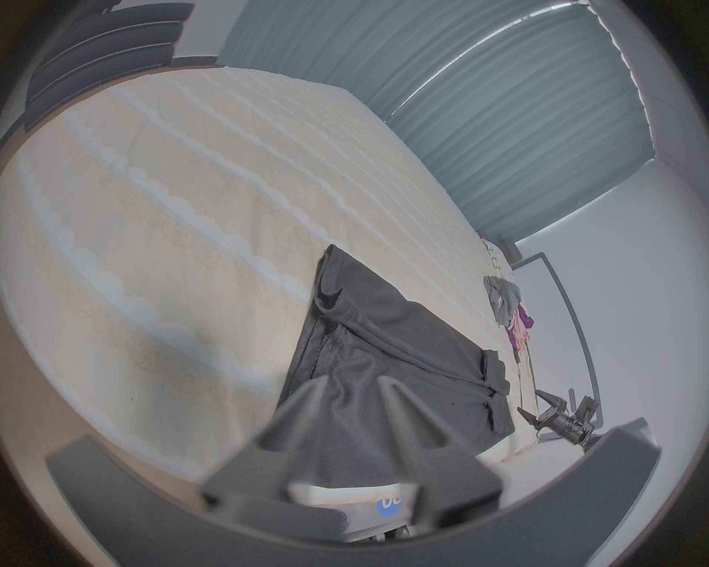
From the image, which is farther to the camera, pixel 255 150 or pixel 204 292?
pixel 255 150

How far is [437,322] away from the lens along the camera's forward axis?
27.8 cm

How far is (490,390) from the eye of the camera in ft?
1.101

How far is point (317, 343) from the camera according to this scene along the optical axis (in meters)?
0.150

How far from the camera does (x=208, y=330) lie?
102 millimetres

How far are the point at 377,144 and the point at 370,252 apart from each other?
0.502 metres

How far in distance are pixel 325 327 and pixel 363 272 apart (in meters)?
0.081

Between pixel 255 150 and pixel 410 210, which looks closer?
pixel 255 150

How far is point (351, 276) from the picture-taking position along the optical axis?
0.657 feet

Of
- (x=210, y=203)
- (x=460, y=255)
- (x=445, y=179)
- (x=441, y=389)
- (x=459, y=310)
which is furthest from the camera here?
(x=445, y=179)

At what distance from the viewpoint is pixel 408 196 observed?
0.476 metres

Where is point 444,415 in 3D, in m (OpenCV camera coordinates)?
(0.109, 0.159, 0.190)

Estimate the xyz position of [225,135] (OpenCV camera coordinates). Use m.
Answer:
(-0.155, -0.179, 0.167)

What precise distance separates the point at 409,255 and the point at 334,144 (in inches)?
10.45

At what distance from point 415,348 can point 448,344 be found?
0.097 meters

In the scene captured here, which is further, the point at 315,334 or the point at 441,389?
the point at 441,389

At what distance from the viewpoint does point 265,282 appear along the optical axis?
0.467 ft

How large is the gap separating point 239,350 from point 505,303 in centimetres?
86.1

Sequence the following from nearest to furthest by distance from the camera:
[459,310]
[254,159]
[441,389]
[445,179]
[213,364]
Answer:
[213,364], [254,159], [441,389], [459,310], [445,179]

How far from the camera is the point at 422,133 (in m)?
1.180

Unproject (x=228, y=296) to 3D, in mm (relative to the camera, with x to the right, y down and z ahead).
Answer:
(-88, 9, 118)

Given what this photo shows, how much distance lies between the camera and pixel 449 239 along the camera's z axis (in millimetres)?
587

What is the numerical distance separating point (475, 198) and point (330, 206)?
70.75 inches
